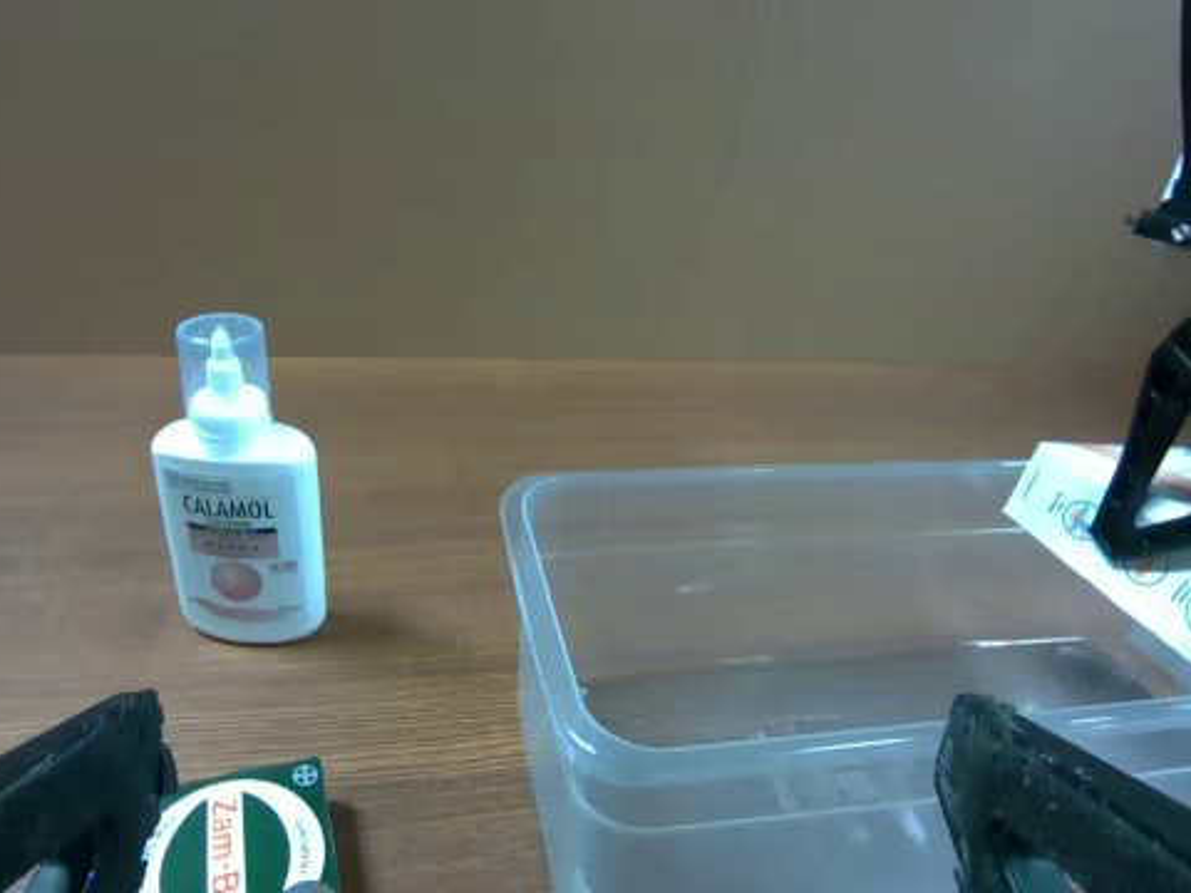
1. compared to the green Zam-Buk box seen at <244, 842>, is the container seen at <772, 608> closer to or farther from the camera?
Farther
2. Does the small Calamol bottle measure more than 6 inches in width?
No
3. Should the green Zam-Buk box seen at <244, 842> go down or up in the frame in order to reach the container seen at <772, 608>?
Up
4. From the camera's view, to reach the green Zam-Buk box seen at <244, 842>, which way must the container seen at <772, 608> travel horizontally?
Left
